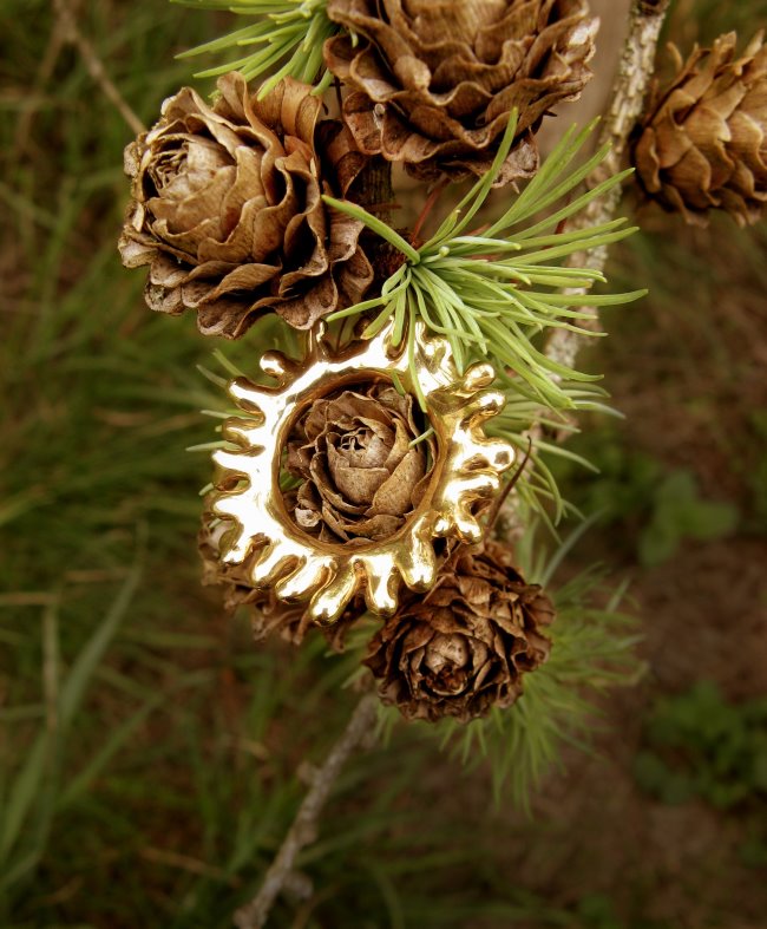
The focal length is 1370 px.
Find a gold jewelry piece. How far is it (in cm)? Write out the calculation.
Pixel: (425, 524)
Endpoints: (227, 562), (493, 375)
Size in pixels = √((493 − 227)² + (562 − 375)²) = 325 px
Real size ≈ 3.0 cm
Depth = focal length × real size / size in pixels = 1370 × 3.0 / 325 = 12.6 cm
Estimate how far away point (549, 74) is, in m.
0.114
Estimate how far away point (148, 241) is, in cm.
11.9
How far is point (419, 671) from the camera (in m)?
0.137
